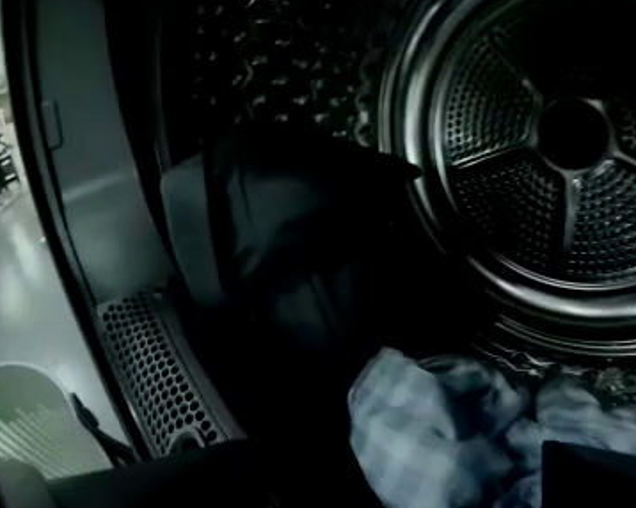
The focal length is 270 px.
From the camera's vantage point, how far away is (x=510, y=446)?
103 mm

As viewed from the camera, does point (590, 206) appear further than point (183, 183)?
Yes

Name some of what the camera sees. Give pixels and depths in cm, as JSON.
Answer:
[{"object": "crumpled blue-and-white checked cloth", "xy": [446, 452], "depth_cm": 8.8}]

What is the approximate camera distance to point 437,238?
1.364 ft

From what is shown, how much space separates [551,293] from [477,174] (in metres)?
0.213

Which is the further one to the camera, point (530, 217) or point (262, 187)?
point (530, 217)

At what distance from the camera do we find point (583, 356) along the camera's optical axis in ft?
0.718

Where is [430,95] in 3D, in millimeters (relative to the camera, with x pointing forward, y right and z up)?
(380, 157, 256)

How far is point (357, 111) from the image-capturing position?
1.401 ft

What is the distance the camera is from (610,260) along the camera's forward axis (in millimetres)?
213

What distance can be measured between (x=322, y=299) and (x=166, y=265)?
0.407ft

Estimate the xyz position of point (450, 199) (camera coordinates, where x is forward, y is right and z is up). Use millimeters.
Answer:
(410, 210, 97)

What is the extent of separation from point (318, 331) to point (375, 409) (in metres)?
0.079

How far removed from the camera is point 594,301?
22.5 cm

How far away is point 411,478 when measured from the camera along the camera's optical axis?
87mm

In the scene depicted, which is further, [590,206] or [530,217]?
[530,217]

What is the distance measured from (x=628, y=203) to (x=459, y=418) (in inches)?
13.48

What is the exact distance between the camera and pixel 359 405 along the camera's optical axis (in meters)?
0.144
